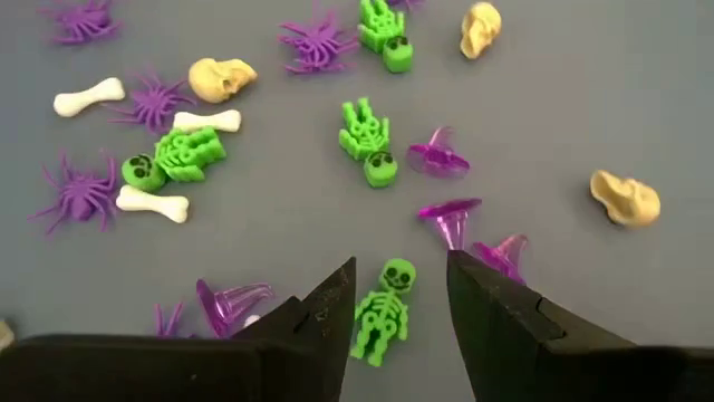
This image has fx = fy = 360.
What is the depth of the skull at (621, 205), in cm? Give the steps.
Physical span ≈ 1.7 cm
Opposite edges: (616, 224), (630, 179)
Span in the image = √((630 - 616)² + (224 - 179)²) = 47 px
Depth = focal length · physical span / span in the image = 360 · 1.7 / 47 = 13.0 cm
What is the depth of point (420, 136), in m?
0.15
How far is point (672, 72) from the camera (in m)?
0.16
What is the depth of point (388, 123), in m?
0.15
